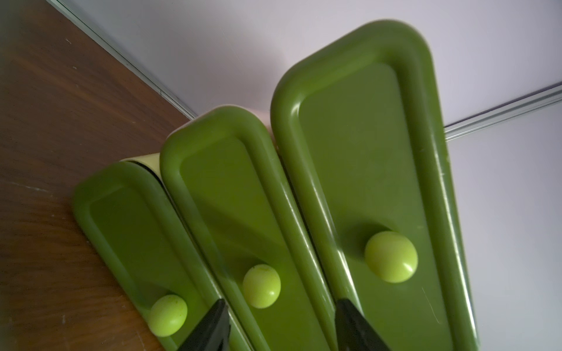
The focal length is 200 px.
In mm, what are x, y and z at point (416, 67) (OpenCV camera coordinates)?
(56, -47, 81)

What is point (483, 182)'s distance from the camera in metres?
0.52

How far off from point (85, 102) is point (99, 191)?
10.4 centimetres

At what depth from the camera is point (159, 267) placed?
136 mm

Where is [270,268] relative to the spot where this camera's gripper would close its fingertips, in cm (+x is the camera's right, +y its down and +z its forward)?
(-0.7, -0.5, 2.8)

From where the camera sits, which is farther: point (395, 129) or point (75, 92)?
point (75, 92)

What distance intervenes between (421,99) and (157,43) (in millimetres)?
288

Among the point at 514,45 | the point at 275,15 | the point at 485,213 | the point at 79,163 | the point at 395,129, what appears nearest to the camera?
the point at 395,129

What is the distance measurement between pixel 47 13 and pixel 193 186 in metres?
0.21

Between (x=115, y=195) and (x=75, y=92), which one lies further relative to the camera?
(x=75, y=92)

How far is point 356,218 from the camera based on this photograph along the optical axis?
109 millimetres

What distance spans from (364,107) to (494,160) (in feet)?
2.23

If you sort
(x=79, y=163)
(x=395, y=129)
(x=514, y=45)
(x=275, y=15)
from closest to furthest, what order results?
(x=395, y=129)
(x=79, y=163)
(x=275, y=15)
(x=514, y=45)

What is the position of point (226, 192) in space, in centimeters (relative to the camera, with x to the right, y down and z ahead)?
(-3.1, 0.1, 11.3)

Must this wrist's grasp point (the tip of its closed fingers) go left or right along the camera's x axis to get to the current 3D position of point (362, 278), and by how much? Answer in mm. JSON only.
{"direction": "right", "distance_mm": 50}

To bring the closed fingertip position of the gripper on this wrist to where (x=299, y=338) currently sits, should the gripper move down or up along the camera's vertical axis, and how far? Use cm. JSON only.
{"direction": "down", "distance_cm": 4.8}

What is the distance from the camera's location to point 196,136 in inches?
4.15

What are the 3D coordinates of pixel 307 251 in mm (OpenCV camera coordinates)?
(16, 34, 118)

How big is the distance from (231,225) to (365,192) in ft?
0.26

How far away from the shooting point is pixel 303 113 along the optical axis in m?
0.10

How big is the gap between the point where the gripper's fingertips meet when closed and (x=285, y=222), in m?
0.04

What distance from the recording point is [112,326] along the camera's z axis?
0.14m

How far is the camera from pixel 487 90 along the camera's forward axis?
0.44 m

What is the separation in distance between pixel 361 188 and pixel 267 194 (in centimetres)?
5.0

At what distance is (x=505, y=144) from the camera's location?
0.52 metres

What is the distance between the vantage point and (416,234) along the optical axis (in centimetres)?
10.8

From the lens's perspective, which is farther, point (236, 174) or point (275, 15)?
point (275, 15)
